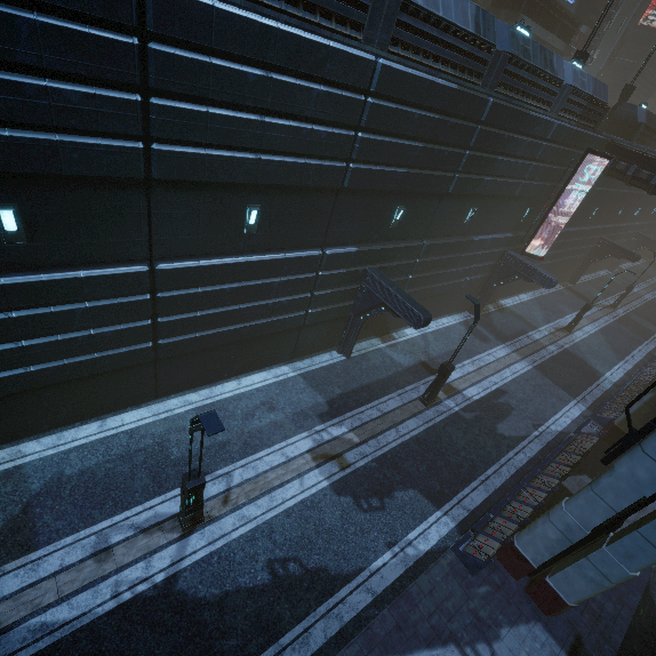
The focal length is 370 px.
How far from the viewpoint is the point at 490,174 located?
55.4 feet

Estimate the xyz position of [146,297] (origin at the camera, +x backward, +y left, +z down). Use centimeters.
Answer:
(-1073, 524, -86)

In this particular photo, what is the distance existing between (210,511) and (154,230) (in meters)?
8.43

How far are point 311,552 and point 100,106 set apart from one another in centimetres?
1251

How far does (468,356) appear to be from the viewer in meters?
21.5

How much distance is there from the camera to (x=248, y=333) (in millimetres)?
14139

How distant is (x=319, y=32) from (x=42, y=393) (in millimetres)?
12578

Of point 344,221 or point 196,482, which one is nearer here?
point 196,482

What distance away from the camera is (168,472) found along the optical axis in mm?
11871

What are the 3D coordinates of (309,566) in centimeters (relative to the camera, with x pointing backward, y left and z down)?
(-1075, 55, 710)

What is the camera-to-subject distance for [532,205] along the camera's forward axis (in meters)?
21.7

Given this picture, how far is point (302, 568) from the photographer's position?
10658 millimetres

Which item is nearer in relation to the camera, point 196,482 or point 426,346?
point 196,482

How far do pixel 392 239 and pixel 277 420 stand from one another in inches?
358

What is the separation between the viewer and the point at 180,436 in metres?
13.0

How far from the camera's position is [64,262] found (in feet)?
29.8

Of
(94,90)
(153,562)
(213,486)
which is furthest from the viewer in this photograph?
(213,486)

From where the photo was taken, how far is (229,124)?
29.7 feet

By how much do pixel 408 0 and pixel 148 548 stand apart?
660 inches

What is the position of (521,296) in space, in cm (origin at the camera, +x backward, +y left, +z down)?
(-3048, -1631, -260)

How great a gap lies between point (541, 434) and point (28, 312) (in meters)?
20.7

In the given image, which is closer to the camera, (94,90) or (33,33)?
(33,33)

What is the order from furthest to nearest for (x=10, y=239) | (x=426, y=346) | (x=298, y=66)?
1. (x=426, y=346)
2. (x=298, y=66)
3. (x=10, y=239)
